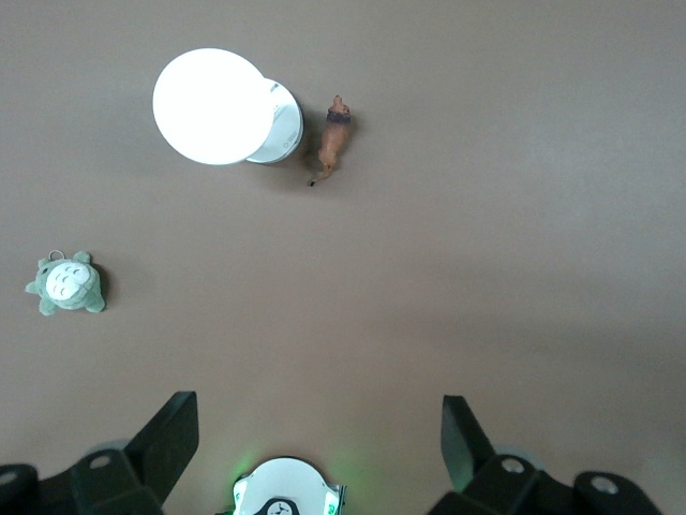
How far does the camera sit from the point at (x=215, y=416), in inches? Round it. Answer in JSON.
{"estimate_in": 28}
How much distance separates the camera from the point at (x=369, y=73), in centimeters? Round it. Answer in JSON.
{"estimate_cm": 61}
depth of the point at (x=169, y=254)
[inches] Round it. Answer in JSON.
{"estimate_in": 26}
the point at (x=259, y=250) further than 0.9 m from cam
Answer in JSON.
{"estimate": false}
